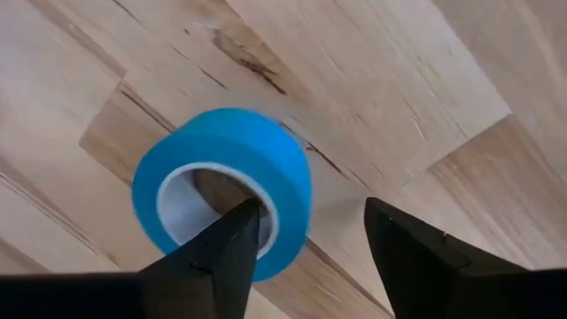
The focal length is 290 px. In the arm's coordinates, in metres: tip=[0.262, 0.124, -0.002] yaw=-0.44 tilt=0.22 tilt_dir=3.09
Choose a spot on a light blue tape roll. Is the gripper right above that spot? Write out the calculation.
Light blue tape roll: pixel (229, 141)
Where the gripper would land: (316, 210)
Error right in the picture ≈ -0.027 m
Error up in the picture ≈ 0.031 m
Picture right, in the arm's axes = (cos(yaw), sin(yaw)) = (cos(-0.44), sin(-0.44)) = (0.905, -0.426)
Picture up, in the arm's axes = (-sin(yaw), cos(yaw)) = (0.426, 0.905)
Move = error right × picture right + error up × picture up = -0.027 × (0.905, -0.426) + 0.031 × (0.426, 0.905) = (-0.011, 0.040) m
New position = tip + move = (0.262, 0.124) + (-0.011, 0.040) = (0.251, 0.164) m
Length of the move = √((-0.011)² + 0.040²) = 0.041 m
Lined up (within 0.02 m)? 0.041 ≥ 0.02, so no
